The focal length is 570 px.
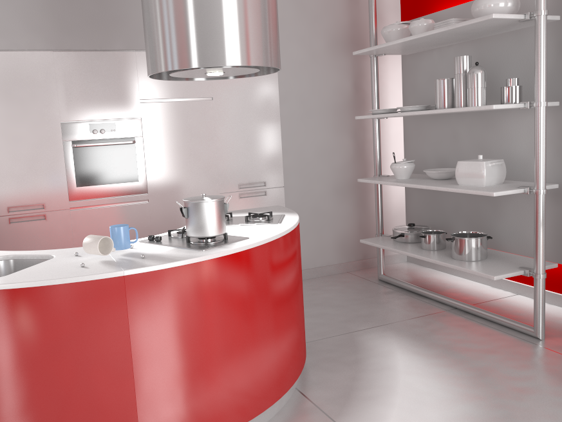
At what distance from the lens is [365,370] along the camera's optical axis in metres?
3.23

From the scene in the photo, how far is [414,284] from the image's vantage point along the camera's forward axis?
464 centimetres

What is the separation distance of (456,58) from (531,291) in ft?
6.09

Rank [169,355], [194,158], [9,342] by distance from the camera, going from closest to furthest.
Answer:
[9,342]
[169,355]
[194,158]

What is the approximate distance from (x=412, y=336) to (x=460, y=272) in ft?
4.96

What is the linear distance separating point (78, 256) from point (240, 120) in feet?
8.57

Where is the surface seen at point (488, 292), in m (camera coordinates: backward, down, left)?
(-4.54, 0.64, -1.64)

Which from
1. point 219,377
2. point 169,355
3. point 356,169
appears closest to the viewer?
point 169,355

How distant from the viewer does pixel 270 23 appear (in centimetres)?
259

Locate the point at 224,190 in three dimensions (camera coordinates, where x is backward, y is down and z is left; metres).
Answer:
(-4.80, -0.17, 0.47)

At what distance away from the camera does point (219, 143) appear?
4.74 m

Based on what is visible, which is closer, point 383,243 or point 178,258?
point 178,258

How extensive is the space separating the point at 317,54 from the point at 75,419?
378cm

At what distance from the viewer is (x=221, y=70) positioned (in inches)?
105

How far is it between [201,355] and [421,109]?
8.51ft

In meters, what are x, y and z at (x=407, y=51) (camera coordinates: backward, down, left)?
(-4.59, -1.27, -1.01)

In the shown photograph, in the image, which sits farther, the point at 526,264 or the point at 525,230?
the point at 525,230

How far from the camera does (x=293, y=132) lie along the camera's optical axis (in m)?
5.01

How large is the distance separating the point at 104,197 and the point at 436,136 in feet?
8.81

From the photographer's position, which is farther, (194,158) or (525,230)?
(194,158)

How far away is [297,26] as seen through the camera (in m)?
4.92

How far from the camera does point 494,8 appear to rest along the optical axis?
3476mm

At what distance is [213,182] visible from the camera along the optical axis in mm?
4750
